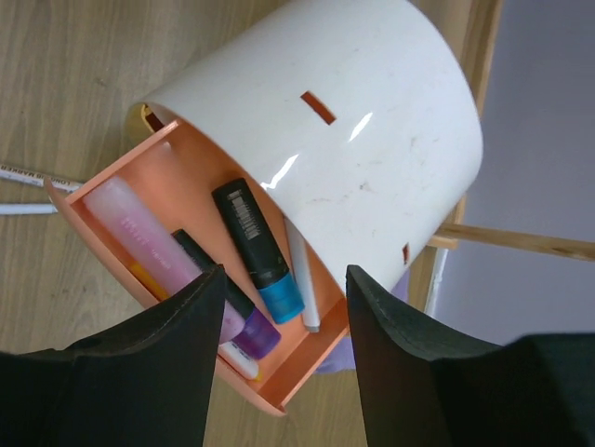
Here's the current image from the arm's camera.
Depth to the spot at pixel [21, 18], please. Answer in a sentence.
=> The camera is separated from the spot at pixel [21, 18] by 31.4 cm.
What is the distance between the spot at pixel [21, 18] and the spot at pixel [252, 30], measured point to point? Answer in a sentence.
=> The vector from the spot at pixel [21, 18] to the spot at pixel [252, 30] has a length of 23.4 cm.
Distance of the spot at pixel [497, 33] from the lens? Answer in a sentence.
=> In camera coordinates, the spot at pixel [497, 33] has a depth of 62.5 cm.
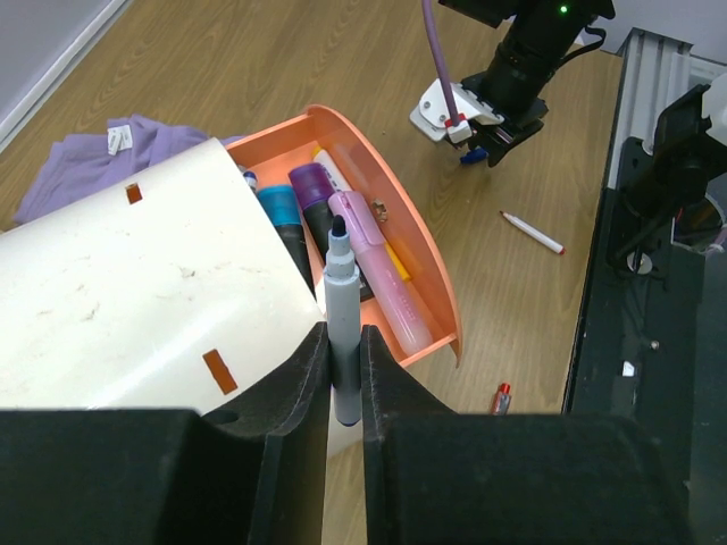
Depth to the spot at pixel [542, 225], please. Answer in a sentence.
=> The camera is separated from the spot at pixel [542, 225] by 53.7 cm.
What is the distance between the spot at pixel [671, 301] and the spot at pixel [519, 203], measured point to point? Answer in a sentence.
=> The vector from the spot at pixel [671, 301] to the spot at pixel [519, 203] has a length of 20.5 cm.
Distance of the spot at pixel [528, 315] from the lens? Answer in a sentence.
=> In camera coordinates, the spot at pixel [528, 315] has a depth of 49.1 cm.
